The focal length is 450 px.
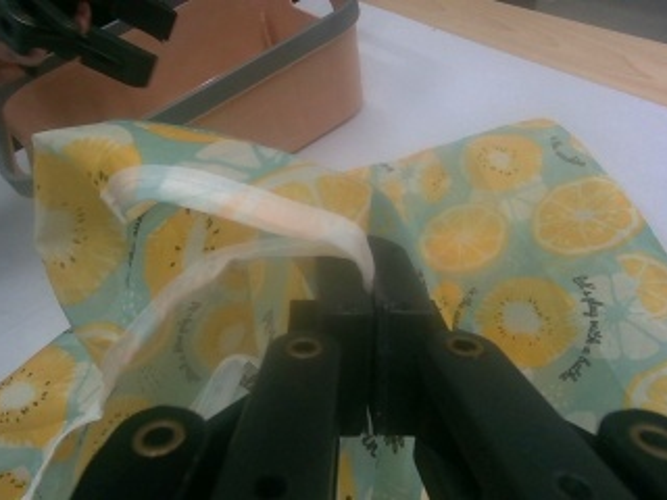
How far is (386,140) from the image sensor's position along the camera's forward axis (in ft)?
1.13

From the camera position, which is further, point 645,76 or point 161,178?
point 645,76

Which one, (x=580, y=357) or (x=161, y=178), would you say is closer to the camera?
(x=161, y=178)

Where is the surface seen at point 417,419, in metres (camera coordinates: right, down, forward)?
(0.014, 0.028, 0.076)

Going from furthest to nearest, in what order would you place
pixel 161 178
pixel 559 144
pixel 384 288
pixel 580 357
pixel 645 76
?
pixel 645 76
pixel 559 144
pixel 580 357
pixel 161 178
pixel 384 288

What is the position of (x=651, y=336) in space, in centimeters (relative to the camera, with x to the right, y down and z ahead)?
(13.7, 3.7, 19.9)

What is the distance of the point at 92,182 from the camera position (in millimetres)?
124

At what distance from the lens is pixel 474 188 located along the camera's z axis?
0.28 meters

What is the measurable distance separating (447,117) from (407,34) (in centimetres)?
13.8

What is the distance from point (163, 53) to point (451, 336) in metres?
0.45

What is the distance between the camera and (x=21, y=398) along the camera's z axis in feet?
0.82

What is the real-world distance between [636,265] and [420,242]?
105 mm

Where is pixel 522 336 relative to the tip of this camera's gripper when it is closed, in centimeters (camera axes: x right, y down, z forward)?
(8.3, 3.4, 10.2)

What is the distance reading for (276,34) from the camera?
449 millimetres

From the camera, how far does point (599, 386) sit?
0.625 feet

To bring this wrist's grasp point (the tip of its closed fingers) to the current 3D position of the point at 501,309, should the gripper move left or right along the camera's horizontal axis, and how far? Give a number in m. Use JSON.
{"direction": "right", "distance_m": 0.078}

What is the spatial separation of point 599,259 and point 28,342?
0.35 m

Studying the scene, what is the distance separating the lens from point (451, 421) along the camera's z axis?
61mm

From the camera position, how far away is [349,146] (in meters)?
0.35

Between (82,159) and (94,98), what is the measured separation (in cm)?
35.5

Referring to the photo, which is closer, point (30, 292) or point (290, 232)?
point (290, 232)

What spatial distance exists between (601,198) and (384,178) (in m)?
0.13

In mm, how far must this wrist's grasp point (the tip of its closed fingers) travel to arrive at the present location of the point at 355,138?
259

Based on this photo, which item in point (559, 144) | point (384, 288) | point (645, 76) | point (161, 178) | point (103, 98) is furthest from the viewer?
point (103, 98)

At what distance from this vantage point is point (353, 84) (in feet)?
1.15

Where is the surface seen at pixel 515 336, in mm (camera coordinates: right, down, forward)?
(85, 40, 215)

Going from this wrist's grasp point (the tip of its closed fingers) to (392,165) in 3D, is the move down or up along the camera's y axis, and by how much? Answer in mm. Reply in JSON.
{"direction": "up", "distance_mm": 65}
